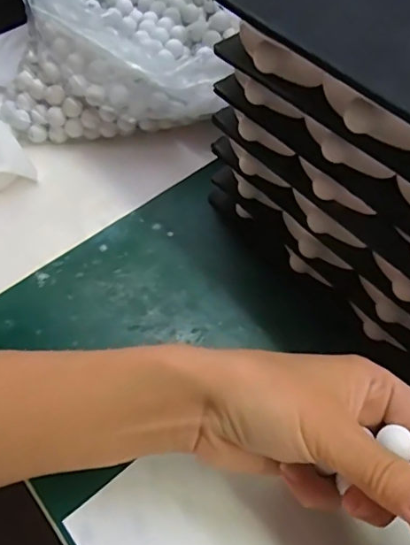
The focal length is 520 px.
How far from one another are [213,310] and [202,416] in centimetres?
11.6

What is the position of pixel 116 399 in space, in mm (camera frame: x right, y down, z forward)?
(-42, 60, 247)

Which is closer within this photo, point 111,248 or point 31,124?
point 111,248

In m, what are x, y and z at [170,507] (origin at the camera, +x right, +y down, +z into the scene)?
(-0.018, 0.123, 0.278)

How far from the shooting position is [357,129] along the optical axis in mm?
239

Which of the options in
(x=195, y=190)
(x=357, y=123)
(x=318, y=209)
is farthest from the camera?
(x=195, y=190)

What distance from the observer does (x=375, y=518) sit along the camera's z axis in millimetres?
233

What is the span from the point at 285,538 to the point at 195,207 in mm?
233

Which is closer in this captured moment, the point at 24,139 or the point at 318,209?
the point at 318,209

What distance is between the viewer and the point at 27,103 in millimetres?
424

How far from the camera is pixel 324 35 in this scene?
0.235 metres

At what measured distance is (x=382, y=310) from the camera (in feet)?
0.994

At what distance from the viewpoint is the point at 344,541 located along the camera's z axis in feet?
0.894

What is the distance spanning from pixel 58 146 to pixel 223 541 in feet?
1.054

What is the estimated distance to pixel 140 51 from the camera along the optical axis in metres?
0.386

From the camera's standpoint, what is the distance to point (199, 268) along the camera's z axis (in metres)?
0.368

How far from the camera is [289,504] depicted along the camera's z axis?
28.2cm

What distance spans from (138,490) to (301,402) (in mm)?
114

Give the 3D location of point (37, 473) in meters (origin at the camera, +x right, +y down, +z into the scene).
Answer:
(-0.086, 0.104, 0.270)

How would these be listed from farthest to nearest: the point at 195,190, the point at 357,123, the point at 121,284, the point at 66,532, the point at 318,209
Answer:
the point at 195,190 > the point at 121,284 > the point at 318,209 > the point at 66,532 > the point at 357,123

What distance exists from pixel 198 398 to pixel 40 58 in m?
0.322

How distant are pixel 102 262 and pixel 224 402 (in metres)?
0.176

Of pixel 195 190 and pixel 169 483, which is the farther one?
pixel 195 190
